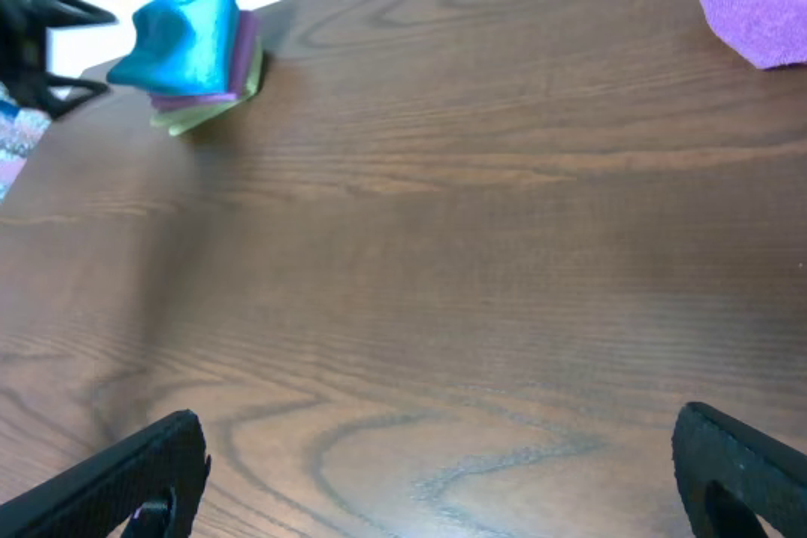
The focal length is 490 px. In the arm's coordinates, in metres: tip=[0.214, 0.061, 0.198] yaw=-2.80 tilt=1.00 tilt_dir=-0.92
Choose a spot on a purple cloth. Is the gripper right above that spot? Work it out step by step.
Purple cloth: at (783, 32)
Spot straight below the gripper: (594, 500)
Offset right in the picture ~ 0.159 m
Offset up in the picture ~ 0.262 m
Picture right, in the arm's axes = (cos(yaw), sin(yaw)) = (cos(-2.80), sin(-2.80)) = (-0.942, -0.335)
Picture up, in the arm's axes = (-sin(yaw), cos(yaw)) = (0.335, -0.942)
Move = offset right * picture right + offset up * picture up = 0.159 * (-0.942, -0.335) + 0.262 * (0.335, -0.942) = (-0.062, -0.300) m
Goal = tip + move = (0.214, 0.061) + (-0.062, -0.300) = (0.152, -0.239) m
Length of the move = sqrt((-0.062)**2 + (-0.300)**2) = 0.306 m
Lined up (within 0.02 m)? 0.306 >= 0.02, so no
